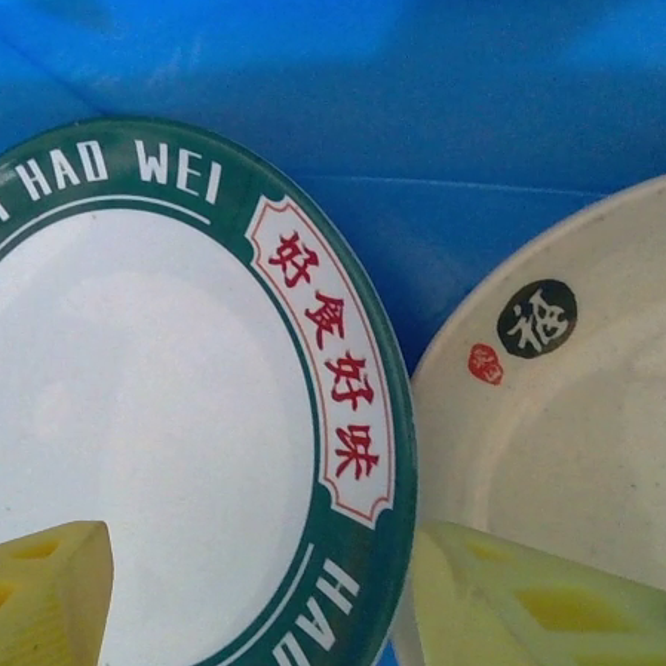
the cream plate at (613, 432) lateral side relative to the gripper - right
jaw tips to the cream plate at (613, 432) forward along the gripper's pointing direction - 0.041 m
